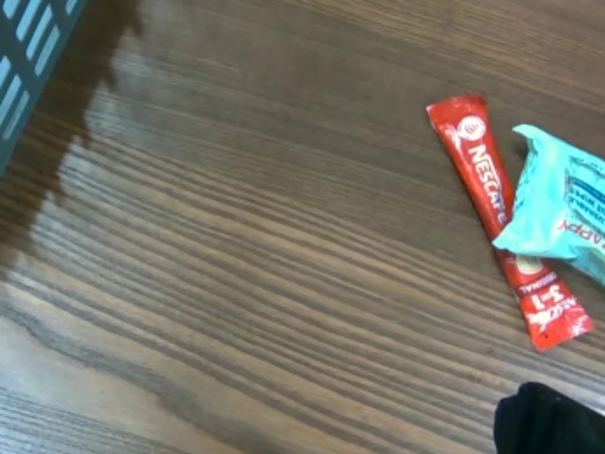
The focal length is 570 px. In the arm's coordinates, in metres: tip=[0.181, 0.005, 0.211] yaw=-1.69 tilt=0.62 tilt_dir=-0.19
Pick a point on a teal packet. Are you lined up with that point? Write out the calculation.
Teal packet: pixel (595, 219)
Spot straight below the gripper: (218, 336)
Error right in the image ≈ 0.200 m
Error up in the image ≈ 0.064 m
Image right, in the arm's axes = (cos(yaw), sin(yaw)) = (cos(-1.69), sin(-1.69)) = (-0.119, -0.993)
Image up, in the arm's axes = (-sin(yaw), cos(yaw)) = (0.993, -0.119)
Move = error right × image right + error up × image up = 0.200 × (-0.119, -0.993) + 0.064 × (0.993, -0.119) = (0.040, -0.206) m
New position = tip + move = (0.181, 0.005) + (0.040, -0.206) = (0.221, -0.201) m
Length of the move = √(0.040² + (-0.206)²) = 0.210 m
Lined up (within 0.02 m)? 0.210 ≥ 0.02, so no
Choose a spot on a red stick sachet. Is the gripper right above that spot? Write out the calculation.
Red stick sachet: pixel (556, 314)
Spot straight below the gripper: (218, 336)
Error right in the image ≈ 0.190 m
Error up in the image ≈ 0.014 m
Image right, in the arm's axes = (cos(yaw), sin(yaw)) = (cos(-1.69), sin(-1.69)) = (-0.119, -0.993)
Image up, in the arm's axes = (-sin(yaw), cos(yaw)) = (0.993, -0.119)
Move = error right × image right + error up × image up = 0.190 × (-0.119, -0.993) + 0.014 × (0.993, -0.119) = (-0.009, -0.190) m
New position = tip + move = (0.181, 0.005) + (-0.009, -0.190) = (0.172, -0.185) m
Length of the move = √((-0.009)² + (-0.190)²) = 0.190 m
Lined up (within 0.02 m)? 0.190 ≥ 0.02, so no
